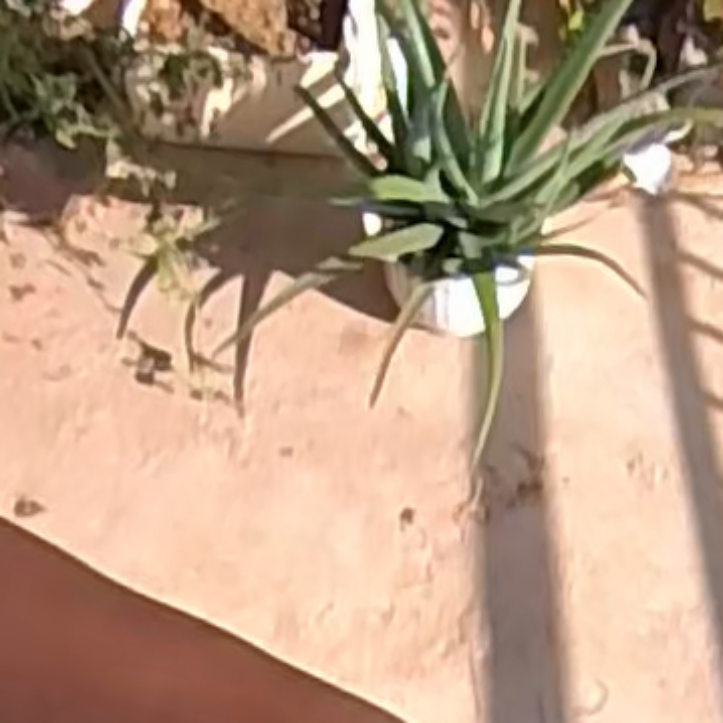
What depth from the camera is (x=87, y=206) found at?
77.10 inches

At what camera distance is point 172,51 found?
1.967m

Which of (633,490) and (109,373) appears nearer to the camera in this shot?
(633,490)

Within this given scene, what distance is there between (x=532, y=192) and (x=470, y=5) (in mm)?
657

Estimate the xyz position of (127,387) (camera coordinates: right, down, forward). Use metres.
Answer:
(-0.313, 0.030, 1.917)

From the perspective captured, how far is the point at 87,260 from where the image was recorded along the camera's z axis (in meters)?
2.057

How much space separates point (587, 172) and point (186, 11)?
786 mm

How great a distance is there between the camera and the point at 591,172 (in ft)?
5.505

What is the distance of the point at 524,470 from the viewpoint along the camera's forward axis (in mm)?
1751

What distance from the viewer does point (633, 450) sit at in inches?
69.52

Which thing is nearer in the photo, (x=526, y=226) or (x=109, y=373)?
(x=526, y=226)

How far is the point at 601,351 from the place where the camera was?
1.884 metres

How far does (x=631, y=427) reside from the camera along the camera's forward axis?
1.790 meters

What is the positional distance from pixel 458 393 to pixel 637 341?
0.870ft

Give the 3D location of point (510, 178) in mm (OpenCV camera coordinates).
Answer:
(187, -230, 1704)

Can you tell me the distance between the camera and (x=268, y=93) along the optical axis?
6.423 feet

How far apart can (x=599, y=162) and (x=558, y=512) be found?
44.0cm

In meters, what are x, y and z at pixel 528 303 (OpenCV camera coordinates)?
(0.223, -0.078, 1.826)

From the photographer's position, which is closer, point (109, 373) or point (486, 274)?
point (486, 274)

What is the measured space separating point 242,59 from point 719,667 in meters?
1.036

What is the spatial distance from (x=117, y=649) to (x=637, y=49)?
72.62 inches
